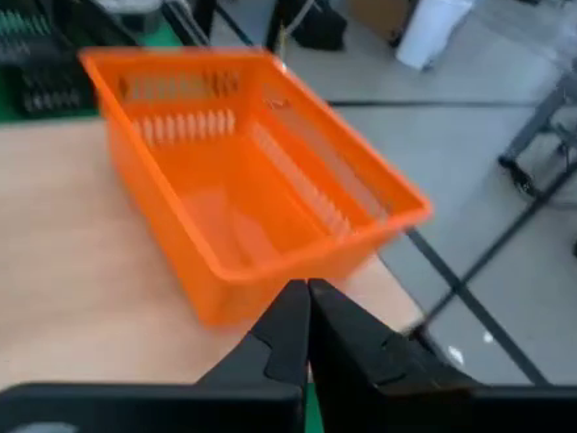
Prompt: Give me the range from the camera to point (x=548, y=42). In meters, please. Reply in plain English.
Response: The range from the camera to point (x=548, y=42) is 4.26 meters.

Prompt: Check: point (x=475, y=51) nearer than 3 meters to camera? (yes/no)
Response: no

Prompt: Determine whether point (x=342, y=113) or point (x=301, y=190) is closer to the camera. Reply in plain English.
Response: For point (x=342, y=113) versus point (x=301, y=190), closer to the camera is point (x=301, y=190).

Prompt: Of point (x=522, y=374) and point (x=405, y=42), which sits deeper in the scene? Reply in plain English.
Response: Out of point (x=522, y=374) and point (x=405, y=42), the one further from the camera is point (x=405, y=42).

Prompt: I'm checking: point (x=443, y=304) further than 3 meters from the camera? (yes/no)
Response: no

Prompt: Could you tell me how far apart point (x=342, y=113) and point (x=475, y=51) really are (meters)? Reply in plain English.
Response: Taking depth into account, point (x=342, y=113) and point (x=475, y=51) are 2.09 meters apart.

